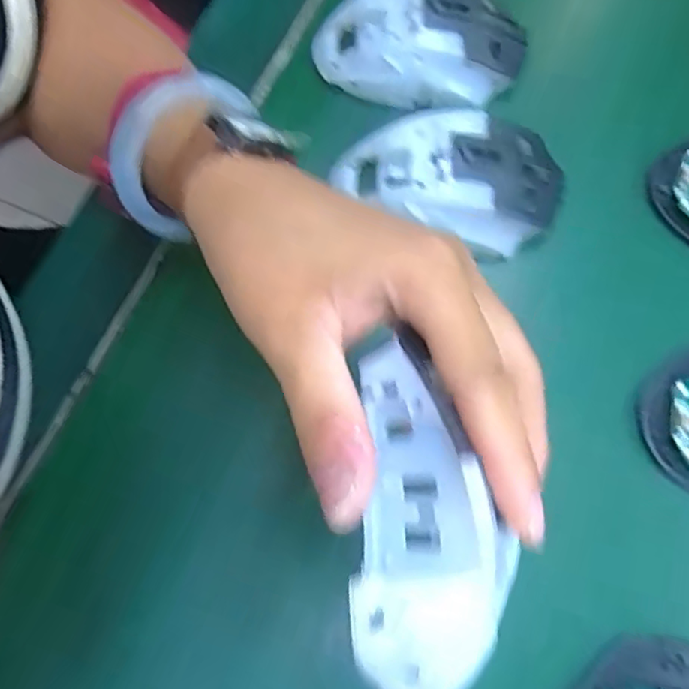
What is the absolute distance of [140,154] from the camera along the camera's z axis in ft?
0.765

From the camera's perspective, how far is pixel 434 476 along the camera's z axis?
0.167 metres

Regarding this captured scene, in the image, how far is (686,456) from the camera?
27.1cm

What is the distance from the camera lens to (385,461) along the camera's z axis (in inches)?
6.78

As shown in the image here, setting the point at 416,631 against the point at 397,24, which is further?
the point at 397,24

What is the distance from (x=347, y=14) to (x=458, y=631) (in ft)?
0.996

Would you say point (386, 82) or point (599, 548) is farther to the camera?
point (386, 82)

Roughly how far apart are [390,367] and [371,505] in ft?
0.126

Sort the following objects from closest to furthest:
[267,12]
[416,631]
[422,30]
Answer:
[416,631]
[422,30]
[267,12]

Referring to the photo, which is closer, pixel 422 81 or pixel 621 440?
pixel 621 440

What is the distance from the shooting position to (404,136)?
29.3cm

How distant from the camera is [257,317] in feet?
0.605

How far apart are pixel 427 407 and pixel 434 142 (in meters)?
0.172

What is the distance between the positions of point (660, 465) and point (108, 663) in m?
0.276

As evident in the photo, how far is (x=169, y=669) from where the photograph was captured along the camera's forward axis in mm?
306

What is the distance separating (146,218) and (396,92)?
0.523 ft

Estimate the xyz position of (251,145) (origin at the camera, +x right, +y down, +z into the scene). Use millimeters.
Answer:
(-31, -68, 202)

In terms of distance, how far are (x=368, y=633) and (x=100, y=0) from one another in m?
0.297

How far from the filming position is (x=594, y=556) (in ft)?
0.901

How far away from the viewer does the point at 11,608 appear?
29.9 cm

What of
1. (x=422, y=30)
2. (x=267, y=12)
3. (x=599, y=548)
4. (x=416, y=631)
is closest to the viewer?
(x=416, y=631)

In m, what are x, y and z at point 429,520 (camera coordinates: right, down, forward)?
(0.024, 0.048, 0.168)

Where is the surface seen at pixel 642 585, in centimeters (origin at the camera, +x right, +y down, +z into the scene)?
(13.4, 10.7, 26.7)
